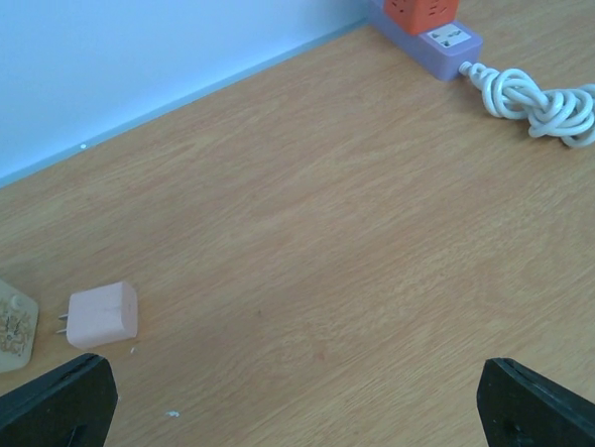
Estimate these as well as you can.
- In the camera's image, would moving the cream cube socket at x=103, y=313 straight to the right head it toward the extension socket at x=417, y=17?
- Yes.
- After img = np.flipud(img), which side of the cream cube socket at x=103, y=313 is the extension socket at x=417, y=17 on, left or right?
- Right.
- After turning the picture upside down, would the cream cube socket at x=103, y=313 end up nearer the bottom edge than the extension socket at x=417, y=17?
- No.
